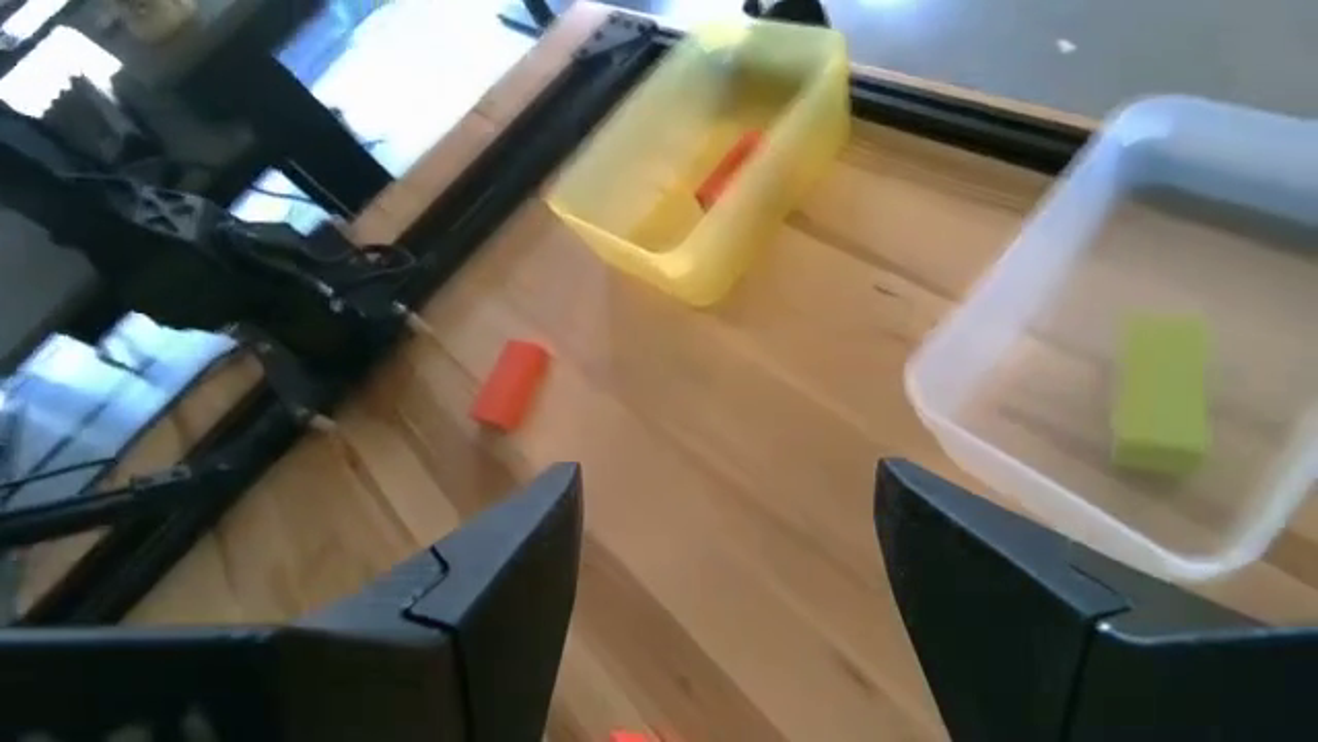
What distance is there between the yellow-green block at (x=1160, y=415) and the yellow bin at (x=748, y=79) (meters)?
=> 0.35 m
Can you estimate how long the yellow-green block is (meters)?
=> 0.07 m
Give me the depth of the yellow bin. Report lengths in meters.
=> 0.49 m
